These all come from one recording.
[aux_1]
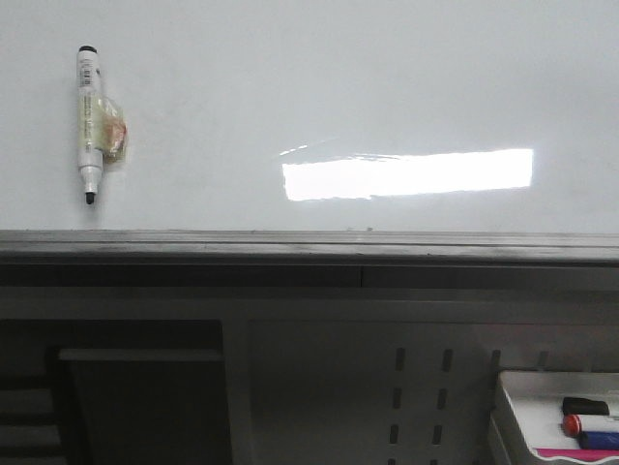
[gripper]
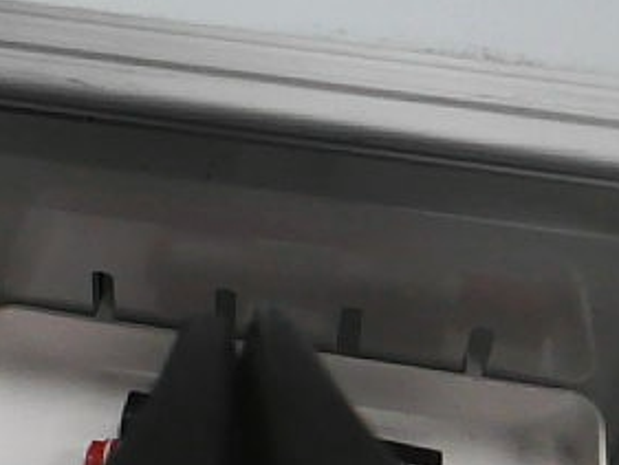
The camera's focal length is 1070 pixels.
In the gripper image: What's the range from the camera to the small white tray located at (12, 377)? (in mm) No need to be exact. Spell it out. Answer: three hundred fifty-two millimetres
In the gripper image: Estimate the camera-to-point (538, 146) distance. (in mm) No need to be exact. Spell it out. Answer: two hundred twenty millimetres
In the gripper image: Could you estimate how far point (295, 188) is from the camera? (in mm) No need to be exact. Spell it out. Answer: two hundred ninety-three millimetres
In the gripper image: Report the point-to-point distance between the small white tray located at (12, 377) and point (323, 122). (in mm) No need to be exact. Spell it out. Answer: one hundred seventy-seven millimetres
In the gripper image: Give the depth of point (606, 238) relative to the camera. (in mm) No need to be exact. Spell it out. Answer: two hundred ninety-nine millimetres
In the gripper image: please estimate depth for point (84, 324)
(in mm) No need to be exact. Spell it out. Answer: three hundred fifty-seven millimetres
